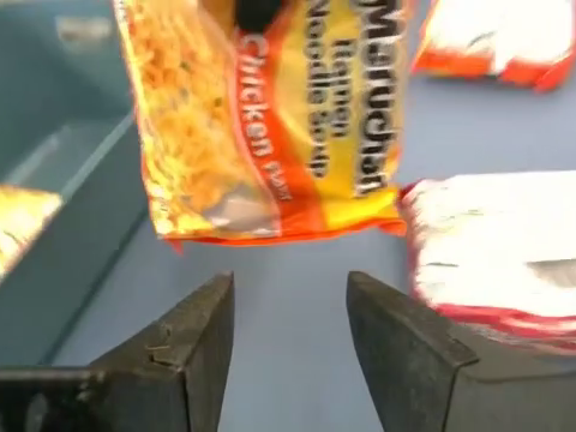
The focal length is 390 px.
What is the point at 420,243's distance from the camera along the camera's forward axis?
0.663 feet

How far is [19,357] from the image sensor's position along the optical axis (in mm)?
194

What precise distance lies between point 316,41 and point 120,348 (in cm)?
11.5

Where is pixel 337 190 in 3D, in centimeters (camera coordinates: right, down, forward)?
(2.0, -1.0, 16.0)

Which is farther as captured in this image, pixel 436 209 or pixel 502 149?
pixel 502 149

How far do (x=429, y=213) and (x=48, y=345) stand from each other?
0.226 meters

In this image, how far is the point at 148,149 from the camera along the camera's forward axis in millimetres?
144

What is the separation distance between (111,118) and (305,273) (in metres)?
0.237

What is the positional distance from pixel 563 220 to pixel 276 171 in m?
0.144

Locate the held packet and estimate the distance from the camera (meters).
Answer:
(265, 108), 0.142 meters

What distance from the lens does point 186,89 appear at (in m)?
0.134

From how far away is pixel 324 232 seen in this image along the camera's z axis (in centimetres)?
16.7

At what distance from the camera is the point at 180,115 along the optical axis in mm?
138

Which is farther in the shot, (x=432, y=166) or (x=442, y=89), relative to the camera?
(x=442, y=89)

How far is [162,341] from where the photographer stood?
6.4 centimetres

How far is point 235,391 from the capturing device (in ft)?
0.641

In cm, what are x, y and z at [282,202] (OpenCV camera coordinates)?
(-0.3, -0.6, 16.0)
